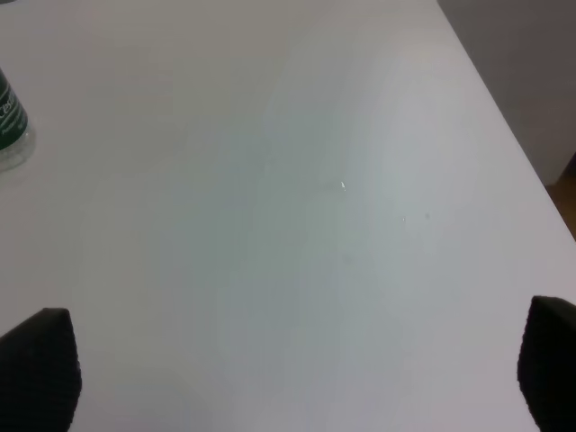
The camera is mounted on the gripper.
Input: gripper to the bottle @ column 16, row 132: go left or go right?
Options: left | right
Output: left
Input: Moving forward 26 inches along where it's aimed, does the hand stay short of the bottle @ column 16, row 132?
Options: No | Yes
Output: No
